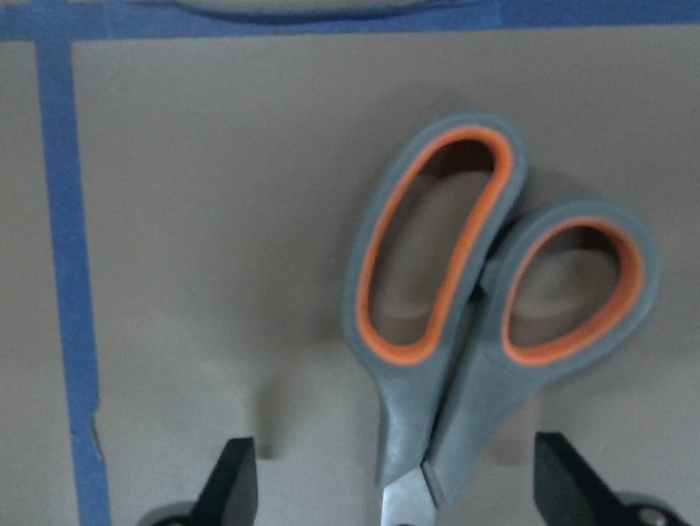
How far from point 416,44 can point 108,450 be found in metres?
0.148

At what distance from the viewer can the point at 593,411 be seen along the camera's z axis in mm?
150

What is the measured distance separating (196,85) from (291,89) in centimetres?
2.6

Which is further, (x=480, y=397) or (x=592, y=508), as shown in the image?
(x=480, y=397)

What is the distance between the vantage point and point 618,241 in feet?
0.452

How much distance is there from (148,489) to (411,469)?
0.265 feet

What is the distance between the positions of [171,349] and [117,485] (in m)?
0.047

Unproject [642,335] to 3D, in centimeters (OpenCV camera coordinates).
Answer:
(8.4, 2.1, 14.6)

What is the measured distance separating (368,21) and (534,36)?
0.044 m

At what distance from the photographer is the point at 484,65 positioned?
137 millimetres

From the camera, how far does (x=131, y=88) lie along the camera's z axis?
0.141 metres

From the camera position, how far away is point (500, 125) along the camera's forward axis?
13.4 centimetres

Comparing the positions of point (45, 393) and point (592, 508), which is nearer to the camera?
point (592, 508)

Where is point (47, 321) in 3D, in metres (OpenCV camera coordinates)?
(-0.088, 0.017, 0.151)

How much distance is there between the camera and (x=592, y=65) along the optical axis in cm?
13.7

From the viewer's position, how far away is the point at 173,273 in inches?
5.82

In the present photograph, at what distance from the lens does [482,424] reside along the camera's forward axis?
144 millimetres

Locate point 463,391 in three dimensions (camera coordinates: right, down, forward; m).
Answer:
(0.031, 0.035, 0.140)

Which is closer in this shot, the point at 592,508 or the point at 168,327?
the point at 592,508

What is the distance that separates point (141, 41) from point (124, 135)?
2.5 centimetres

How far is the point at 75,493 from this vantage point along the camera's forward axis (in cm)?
15.9
